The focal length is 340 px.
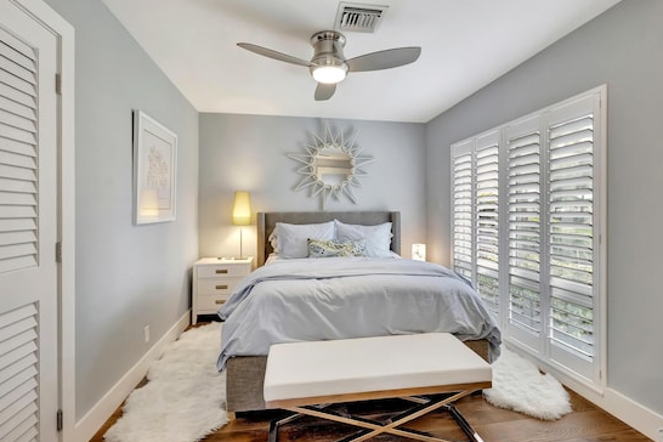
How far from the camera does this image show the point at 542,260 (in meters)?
2.51

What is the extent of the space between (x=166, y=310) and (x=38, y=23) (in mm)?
2368

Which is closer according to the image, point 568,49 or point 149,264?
point 568,49

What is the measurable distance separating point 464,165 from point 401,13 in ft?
6.70

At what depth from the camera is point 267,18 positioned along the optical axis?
2.15 metres

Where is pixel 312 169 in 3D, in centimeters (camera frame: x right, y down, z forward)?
(-24, -68, 439)

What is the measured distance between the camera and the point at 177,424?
78.2 inches

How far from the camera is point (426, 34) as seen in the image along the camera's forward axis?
230cm

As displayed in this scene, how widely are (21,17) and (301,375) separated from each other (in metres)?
1.92

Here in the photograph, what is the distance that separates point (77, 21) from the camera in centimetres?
178

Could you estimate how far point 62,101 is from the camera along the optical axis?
5.33 ft

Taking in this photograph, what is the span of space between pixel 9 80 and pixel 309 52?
1817 millimetres

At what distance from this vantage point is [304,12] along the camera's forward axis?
2.07 meters

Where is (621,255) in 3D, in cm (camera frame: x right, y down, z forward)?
(174, 21, 196)

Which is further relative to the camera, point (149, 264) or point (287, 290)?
point (149, 264)

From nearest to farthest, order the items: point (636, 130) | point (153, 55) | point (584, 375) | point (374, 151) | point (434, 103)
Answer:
point (636, 130)
point (584, 375)
point (153, 55)
point (434, 103)
point (374, 151)

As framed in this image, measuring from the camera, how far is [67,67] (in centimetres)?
166

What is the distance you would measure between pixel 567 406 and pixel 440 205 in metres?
2.60

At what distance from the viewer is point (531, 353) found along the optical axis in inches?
105

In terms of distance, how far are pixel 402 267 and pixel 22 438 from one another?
2.16 meters

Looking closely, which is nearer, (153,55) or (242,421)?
(242,421)

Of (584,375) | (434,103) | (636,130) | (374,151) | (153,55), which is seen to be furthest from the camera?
(374,151)

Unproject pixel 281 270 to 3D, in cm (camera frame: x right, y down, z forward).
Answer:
(-37, 36, 251)
